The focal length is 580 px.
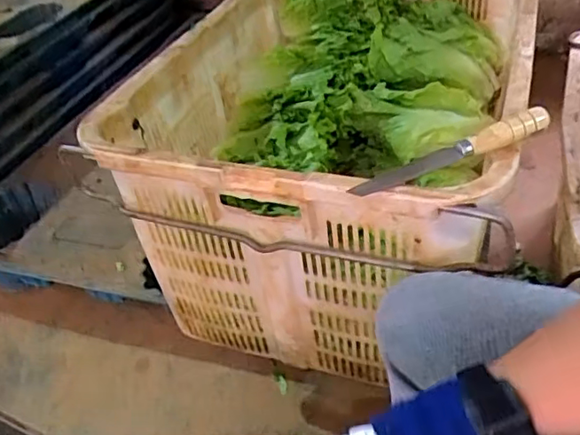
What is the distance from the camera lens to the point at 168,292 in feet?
2.636

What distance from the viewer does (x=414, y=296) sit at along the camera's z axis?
0.523m

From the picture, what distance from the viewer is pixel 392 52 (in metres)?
0.929

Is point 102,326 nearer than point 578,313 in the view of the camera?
No

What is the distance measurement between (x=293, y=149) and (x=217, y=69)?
212 millimetres

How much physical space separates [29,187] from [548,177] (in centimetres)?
112.6

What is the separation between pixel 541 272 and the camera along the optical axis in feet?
3.648

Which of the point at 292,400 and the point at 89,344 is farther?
the point at 89,344

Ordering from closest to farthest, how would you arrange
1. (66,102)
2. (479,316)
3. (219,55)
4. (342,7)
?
1. (479,316)
2. (219,55)
3. (342,7)
4. (66,102)

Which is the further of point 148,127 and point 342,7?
point 342,7

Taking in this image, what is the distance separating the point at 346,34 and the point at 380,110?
8.39 inches

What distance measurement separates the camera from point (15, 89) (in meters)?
1.250

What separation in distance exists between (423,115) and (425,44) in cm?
17.2

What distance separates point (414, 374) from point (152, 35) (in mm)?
1374

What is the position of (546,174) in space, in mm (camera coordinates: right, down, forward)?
(577, -97, 1305)

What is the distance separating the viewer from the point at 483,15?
3.389ft

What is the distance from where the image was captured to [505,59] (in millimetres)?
1008

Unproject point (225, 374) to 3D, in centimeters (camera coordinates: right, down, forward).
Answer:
(-11.0, 26.8, 99.3)

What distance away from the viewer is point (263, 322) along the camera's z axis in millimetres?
756

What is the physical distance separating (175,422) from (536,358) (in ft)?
2.300

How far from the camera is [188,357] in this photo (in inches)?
40.57

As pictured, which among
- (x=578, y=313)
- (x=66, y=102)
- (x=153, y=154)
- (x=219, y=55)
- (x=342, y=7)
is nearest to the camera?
(x=578, y=313)

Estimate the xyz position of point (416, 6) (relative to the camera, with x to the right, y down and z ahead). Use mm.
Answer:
(223, -372, 1026)
